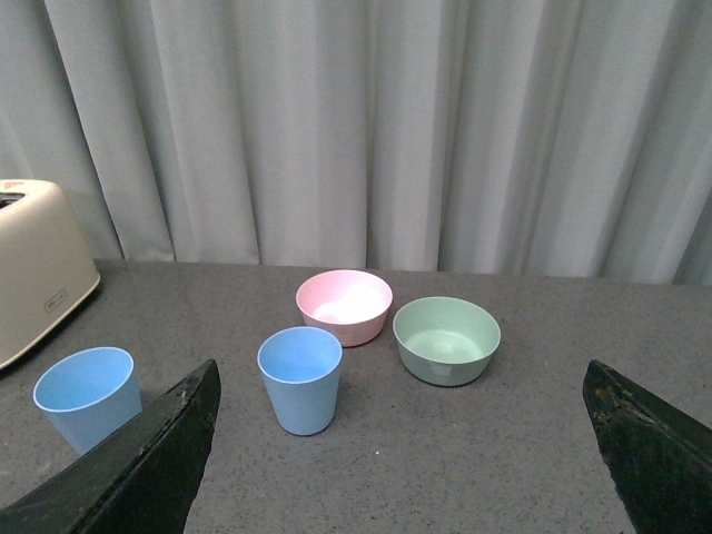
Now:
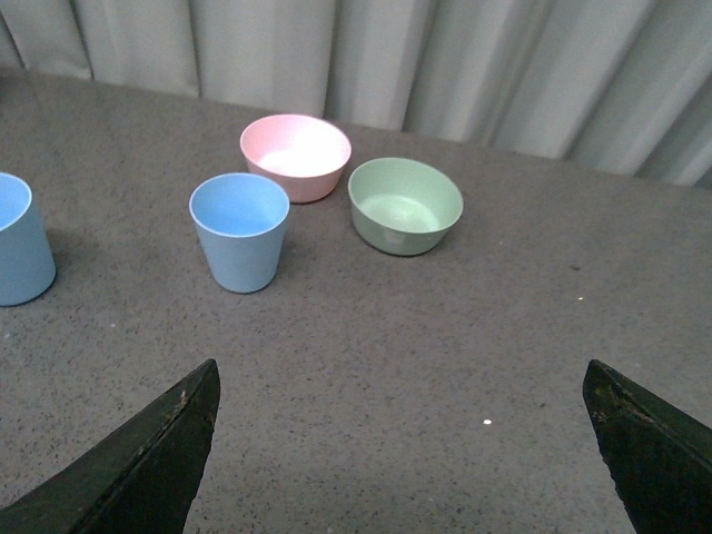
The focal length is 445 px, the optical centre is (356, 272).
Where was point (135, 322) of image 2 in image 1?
[211, 470]
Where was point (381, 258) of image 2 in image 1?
[431, 391]
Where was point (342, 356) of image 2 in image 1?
[403, 491]
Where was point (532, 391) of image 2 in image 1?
[605, 517]
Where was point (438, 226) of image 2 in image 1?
[481, 354]
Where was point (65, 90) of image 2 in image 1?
[153, 272]
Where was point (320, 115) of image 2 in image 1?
[363, 266]
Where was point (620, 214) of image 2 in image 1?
[664, 322]
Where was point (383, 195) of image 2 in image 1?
[426, 331]
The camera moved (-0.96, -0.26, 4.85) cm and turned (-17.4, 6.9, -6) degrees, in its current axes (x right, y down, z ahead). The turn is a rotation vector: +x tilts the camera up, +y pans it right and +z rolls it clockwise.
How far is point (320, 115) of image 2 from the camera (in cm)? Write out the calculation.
In image 1: (363, 266)
Lens distortion: small
Without the rotation = (363, 266) rotated by (17.4, -6.9, 6) degrees = (316, 123)
Disparity in y = 123 − 115 = 8 px, too small to triangulate
Depth ≈ 63.0 cm
